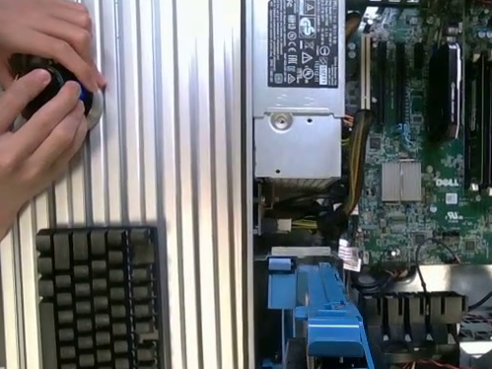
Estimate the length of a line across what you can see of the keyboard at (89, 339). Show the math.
True size ≈ 12.0 cm
Endpoints: (43, 342), (159, 336)
Size in pixels = √((159 - 43)² + (342 - 336)²) = 116 px
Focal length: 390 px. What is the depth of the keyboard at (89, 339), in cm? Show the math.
Depth = focal length × true size / size in pixels = 390 × 12.0 / 116 = 40.3 cm
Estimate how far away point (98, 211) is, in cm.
44.1
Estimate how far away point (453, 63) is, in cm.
36.2
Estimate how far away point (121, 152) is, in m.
0.44
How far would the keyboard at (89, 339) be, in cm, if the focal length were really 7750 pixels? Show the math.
Depth = focal length × true size / size in pixels = 7750 × 12.0 / 116 = 801.7 cm
